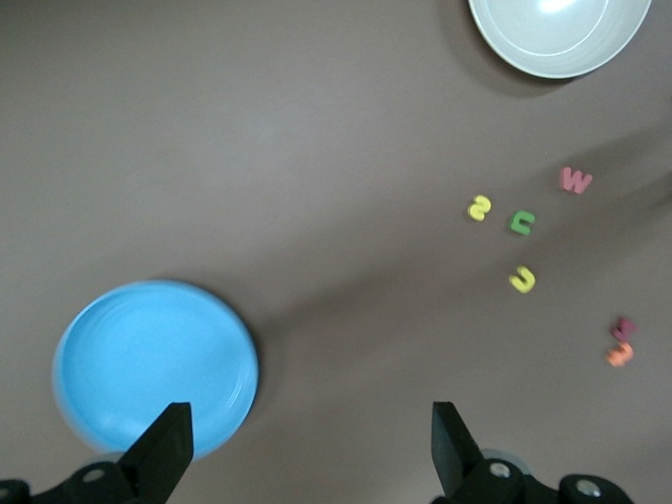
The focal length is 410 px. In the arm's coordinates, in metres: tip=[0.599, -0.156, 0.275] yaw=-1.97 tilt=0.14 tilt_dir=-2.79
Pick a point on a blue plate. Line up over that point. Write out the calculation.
Blue plate: at (154, 343)
Going straight down, the gripper lands at: (304, 266)
Offset right in the image ≈ -0.161 m
Offset up in the image ≈ -0.077 m
Image right, in the arm's axes = (cos(yaw), sin(yaw)) = (cos(-1.97), sin(-1.97)) = (-0.389, -0.921)
Image up, in the arm's axes = (-sin(yaw), cos(yaw)) = (0.921, -0.389)
Move = offset right * image right + offset up * image up = -0.161 * (-0.389, -0.921) + (-0.077) * (0.921, -0.389) = (-0.008, 0.178) m
Goal = tip + move = (0.599, -0.156) + (-0.008, 0.178) = (0.591, 0.022) m
Length of the move = sqrt((-0.008)^2 + 0.178^2) = 0.178 m
Lined up already (within 0.02 m)? 0.178 >= 0.02, so no
